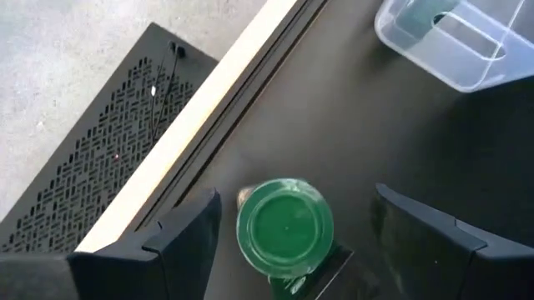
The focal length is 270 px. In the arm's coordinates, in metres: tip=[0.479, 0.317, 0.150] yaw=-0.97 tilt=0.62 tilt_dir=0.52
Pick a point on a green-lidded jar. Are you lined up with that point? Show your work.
Green-lidded jar: pixel (284, 217)
Where the gripper would land if it went straight down: (290, 202)
Error right in the image ≈ -0.003 m
Error up in the image ≈ -0.006 m
Image right, in the arm's axes = (cos(yaw), sin(yaw)) = (cos(-0.97), sin(-0.97)) = (0.565, -0.825)
Image up, in the arm's axes = (-sin(yaw), cos(yaw)) = (0.825, 0.565)
Move = error right × image right + error up × image up = -0.003 × (0.565, -0.825) + (-0.006) × (0.825, 0.565) = (-0.007, -0.001) m
Target = tip + move = (0.479, 0.317) + (-0.007, -0.001) = (0.472, 0.316) m
Distance to move = √((-0.007)² + (-0.001)²) = 0.007 m
Lined up (within 0.02 m)? 0.007 < 0.02, so yes
